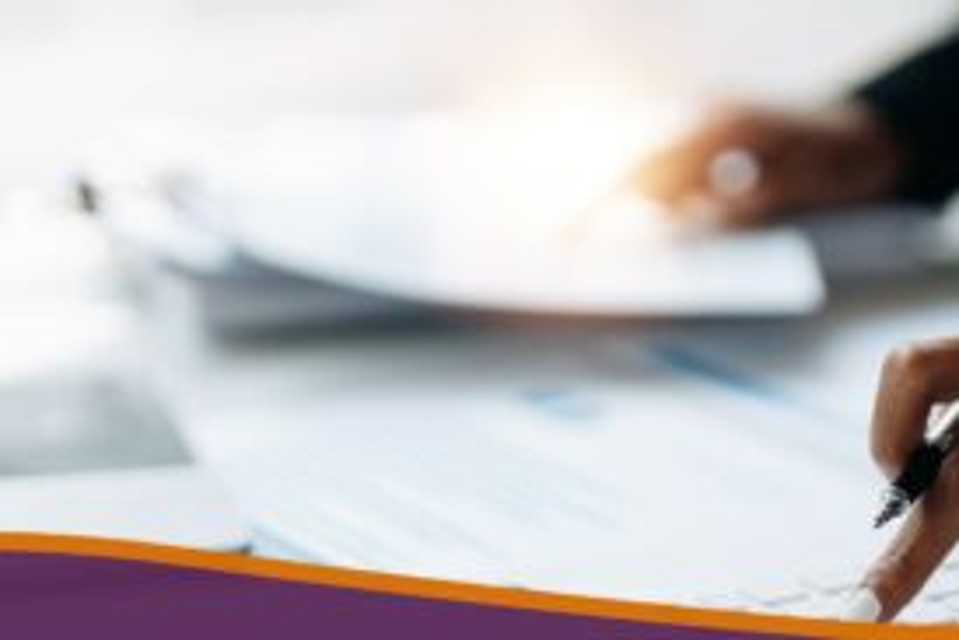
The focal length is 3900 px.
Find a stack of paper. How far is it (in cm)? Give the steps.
Position in the image: (432, 218)
Opposite edges: (89, 176), (817, 267)
Size in pixels = √((817 − 89)² + (267 − 176)²) = 734 px
Real size ≈ 36.2 cm
Depth = focal length × real size ÷ size in pixels = 3900 × 36.2 ÷ 734 = 192.3 cm
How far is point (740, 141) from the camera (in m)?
1.999
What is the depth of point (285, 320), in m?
1.852
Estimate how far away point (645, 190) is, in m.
1.960
